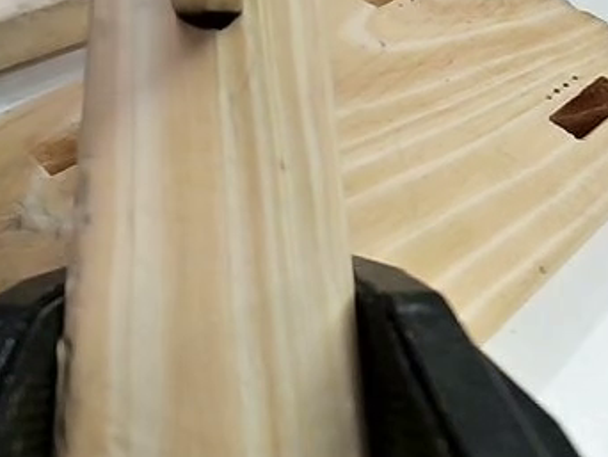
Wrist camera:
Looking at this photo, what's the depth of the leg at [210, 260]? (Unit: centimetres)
Roughly 7.7 cm.

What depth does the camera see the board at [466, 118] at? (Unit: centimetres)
It's 17.1 cm away.

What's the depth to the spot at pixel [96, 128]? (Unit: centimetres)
Depth: 8.4 cm.

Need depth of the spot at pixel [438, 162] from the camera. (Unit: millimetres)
Depth: 159 mm.

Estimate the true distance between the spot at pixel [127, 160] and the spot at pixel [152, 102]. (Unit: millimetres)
~11 mm

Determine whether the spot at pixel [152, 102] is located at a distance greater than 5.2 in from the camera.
No

